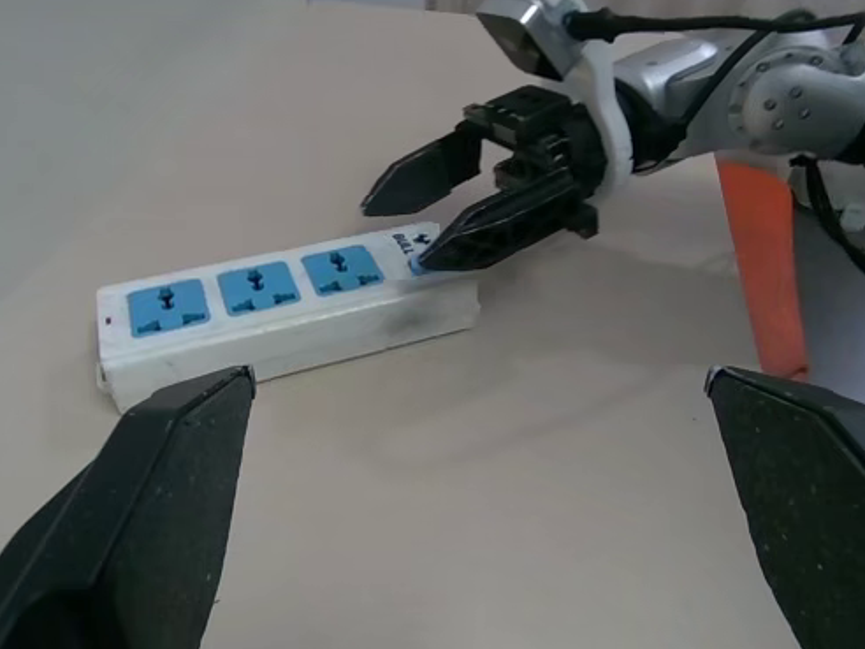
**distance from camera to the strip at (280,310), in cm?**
~31.3 centimeters

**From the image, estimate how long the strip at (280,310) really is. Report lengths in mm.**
~166 millimeters

